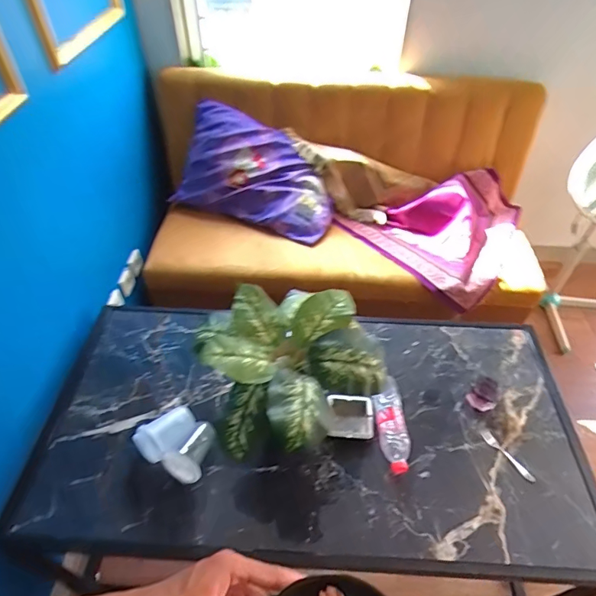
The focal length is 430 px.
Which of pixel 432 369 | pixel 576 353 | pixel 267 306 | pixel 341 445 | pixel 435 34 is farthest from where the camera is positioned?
pixel 576 353

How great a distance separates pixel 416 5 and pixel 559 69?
0.72 meters

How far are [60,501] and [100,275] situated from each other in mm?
809

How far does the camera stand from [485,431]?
1.02 meters

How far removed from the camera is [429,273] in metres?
1.50

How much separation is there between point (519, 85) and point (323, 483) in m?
1.44

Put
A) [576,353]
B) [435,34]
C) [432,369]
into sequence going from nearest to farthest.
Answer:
[432,369] < [435,34] < [576,353]

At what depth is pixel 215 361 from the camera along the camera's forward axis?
0.77 m

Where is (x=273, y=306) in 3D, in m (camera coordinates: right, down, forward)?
(-0.048, 0.018, 0.873)

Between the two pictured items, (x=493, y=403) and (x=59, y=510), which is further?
(x=493, y=403)

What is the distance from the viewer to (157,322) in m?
1.25

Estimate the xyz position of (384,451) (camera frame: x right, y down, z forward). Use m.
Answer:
(0.196, 0.348, 0.980)

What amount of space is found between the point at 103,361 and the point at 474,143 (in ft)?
4.85

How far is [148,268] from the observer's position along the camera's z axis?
1.60 meters

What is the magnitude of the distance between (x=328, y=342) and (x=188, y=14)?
4.034 ft

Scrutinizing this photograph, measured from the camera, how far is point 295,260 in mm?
1524

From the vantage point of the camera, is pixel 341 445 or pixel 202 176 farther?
pixel 202 176

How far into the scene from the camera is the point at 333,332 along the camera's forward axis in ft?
2.78

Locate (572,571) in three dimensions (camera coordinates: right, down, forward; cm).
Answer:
(52.9, 52.6, 83.5)

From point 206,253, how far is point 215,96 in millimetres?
566

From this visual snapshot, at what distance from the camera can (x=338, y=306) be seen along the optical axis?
0.87m

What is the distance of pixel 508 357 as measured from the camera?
3.794ft

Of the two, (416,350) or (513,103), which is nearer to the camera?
(416,350)
